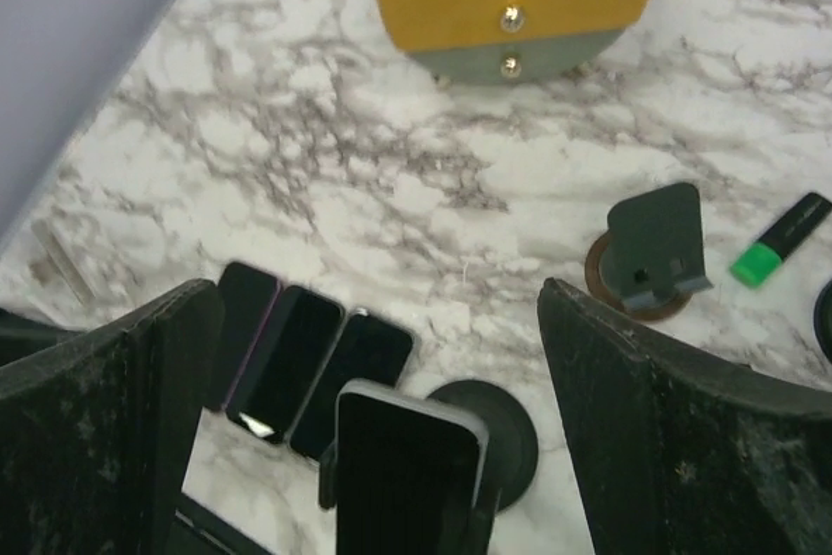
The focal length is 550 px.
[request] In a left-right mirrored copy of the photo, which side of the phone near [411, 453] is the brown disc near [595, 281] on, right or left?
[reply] left
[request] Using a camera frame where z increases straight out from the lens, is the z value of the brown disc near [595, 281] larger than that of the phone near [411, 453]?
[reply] yes
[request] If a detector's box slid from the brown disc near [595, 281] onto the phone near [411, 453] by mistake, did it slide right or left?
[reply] left
